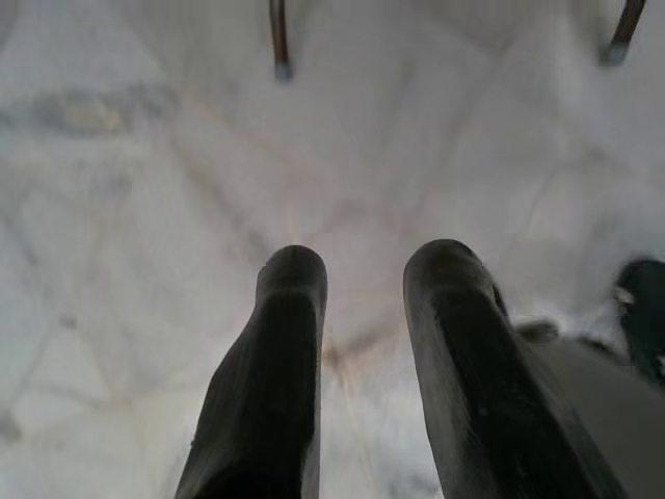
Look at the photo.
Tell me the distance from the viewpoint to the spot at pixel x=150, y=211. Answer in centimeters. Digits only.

58.7

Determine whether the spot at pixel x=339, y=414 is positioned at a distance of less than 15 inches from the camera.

no

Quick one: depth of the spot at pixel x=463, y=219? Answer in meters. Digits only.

0.539

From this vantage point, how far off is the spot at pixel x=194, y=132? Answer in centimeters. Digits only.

57.0

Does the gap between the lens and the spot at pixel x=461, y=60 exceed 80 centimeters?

no

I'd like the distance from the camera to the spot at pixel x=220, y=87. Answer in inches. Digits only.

22.0

